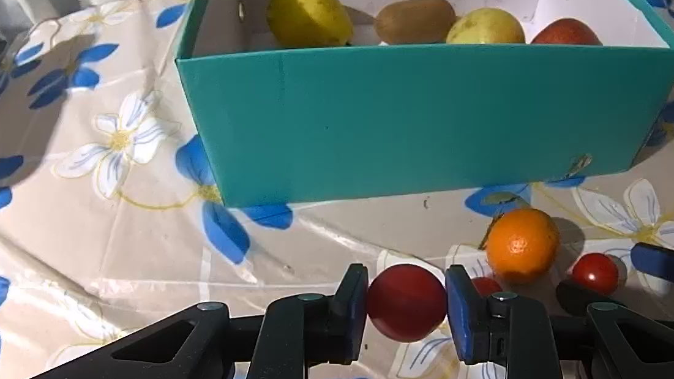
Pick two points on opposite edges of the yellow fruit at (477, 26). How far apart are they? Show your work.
Physical size ~ 5.4 cm
Edge pixels: (452, 26), (521, 26)
Size in the image = 521 - 452 = 69 px
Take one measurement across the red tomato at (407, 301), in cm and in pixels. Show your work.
Physical size ~ 2.4 cm
Edge pixels: (407, 263), (407, 342)
Size in the image = 342 - 263 = 79 px
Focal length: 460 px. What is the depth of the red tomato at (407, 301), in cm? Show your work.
Depth = focal length * physical size / size in the image = 460 * 2.4 / 79 = 14.0 cm
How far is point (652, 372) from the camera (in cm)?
6.4
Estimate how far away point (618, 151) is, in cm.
28.9
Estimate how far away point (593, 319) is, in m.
0.090
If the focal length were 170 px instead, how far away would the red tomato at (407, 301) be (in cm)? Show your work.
Depth = focal length * physical size / size in the image = 170 * 2.4 / 79 = 5.2 cm
